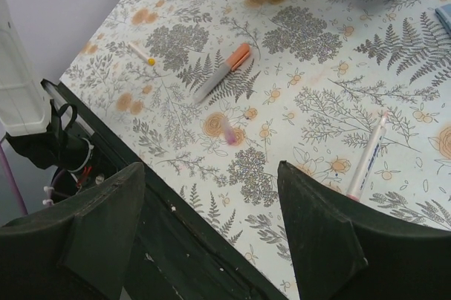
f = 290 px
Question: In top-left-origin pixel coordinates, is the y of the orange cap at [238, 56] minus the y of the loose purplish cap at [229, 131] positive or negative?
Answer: negative

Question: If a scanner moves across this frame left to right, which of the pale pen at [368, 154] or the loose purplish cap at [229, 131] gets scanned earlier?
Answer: the loose purplish cap

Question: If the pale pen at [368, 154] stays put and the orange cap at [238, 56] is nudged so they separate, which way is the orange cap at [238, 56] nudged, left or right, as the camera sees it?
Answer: left

